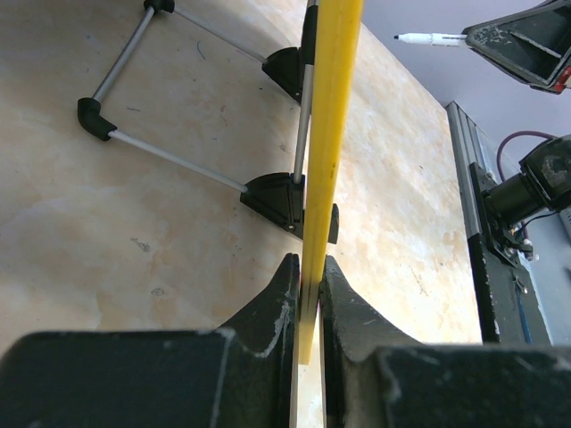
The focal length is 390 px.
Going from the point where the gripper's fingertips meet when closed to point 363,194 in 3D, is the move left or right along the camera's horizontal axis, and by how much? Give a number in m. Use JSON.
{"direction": "right", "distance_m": 0.064}

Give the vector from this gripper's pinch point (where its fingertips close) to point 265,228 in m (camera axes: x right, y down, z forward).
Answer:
(-0.022, -0.010, 0.107)

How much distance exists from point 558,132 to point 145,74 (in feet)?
2.773

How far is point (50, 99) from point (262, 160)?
0.445 feet

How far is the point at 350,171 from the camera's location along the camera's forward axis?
36.5 cm

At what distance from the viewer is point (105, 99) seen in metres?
0.228

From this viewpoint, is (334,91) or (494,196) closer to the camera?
(334,91)

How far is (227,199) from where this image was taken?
24.7 cm

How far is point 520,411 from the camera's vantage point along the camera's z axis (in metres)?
0.029

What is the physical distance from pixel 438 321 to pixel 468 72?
23.31 inches

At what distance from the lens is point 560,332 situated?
1.618 ft

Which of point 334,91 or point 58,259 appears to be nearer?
point 334,91

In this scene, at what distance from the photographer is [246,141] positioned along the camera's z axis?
0.288 metres

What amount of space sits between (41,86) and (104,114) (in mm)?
32

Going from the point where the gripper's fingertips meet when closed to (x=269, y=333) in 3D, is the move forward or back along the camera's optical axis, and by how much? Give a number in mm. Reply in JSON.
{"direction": "back", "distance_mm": 62}

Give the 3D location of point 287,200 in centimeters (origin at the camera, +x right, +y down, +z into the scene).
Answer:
(0.2, -0.9, 25.2)

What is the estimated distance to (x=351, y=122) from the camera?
423 mm

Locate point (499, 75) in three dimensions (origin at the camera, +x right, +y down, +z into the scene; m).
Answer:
(0.417, -0.271, 0.721)

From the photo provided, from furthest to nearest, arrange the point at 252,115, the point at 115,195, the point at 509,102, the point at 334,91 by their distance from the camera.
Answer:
1. the point at 509,102
2. the point at 252,115
3. the point at 115,195
4. the point at 334,91

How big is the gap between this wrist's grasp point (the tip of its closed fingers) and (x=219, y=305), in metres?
0.078

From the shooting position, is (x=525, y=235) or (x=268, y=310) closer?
(x=268, y=310)

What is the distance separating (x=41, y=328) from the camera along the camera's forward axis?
154 mm

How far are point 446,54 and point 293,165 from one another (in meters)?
0.572

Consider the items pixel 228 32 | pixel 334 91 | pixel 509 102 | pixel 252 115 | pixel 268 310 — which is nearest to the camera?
pixel 334 91

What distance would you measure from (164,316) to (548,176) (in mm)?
496

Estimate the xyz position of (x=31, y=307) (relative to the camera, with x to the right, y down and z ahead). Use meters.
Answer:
(-0.099, 0.036, 0.155)

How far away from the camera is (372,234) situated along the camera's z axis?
0.334 m
